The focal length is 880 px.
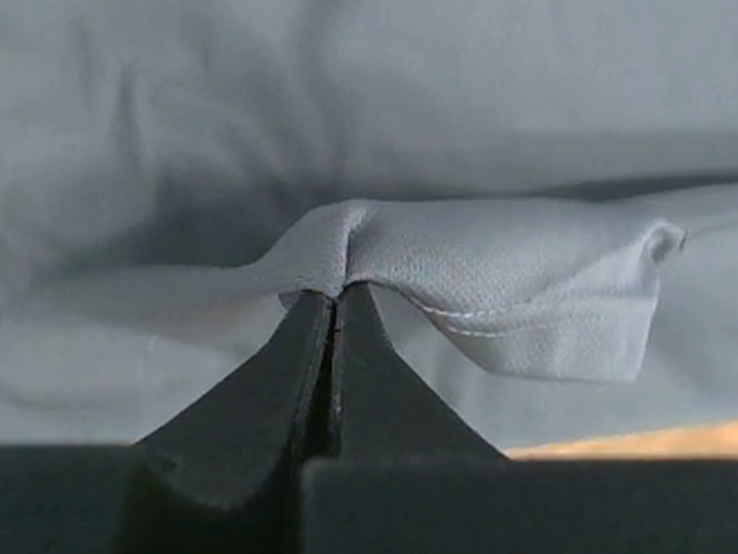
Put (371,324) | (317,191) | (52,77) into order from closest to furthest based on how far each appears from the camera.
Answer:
(371,324) < (52,77) < (317,191)

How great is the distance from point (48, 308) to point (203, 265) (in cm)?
4.3

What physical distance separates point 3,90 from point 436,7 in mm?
123

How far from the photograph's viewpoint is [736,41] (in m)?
0.285

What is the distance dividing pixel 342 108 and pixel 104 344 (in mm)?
94

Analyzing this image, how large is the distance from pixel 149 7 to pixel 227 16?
2.1 centimetres

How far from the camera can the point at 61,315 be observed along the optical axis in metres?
0.241

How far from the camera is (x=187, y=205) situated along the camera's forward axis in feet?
0.819

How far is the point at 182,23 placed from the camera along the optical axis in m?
0.235

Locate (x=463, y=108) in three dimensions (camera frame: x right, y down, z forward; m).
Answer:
(0.029, -0.052, 0.265)

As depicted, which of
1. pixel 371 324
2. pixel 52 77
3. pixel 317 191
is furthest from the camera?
pixel 317 191

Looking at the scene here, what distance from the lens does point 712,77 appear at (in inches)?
11.28

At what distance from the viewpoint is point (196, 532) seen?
0.045m

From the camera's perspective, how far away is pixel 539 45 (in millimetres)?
266

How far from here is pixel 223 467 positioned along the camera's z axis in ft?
0.244

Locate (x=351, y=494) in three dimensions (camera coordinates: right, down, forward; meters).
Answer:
(-0.001, 0.008, 0.033)

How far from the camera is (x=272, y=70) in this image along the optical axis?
0.246m

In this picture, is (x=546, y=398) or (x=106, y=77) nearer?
(x=106, y=77)

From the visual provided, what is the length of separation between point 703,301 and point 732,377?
0.034 metres

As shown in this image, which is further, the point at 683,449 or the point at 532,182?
the point at 683,449

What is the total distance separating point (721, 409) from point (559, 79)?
0.455 ft

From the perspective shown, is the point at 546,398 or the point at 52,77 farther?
the point at 546,398

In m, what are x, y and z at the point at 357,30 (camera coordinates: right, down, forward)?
(-0.003, -0.072, 0.249)
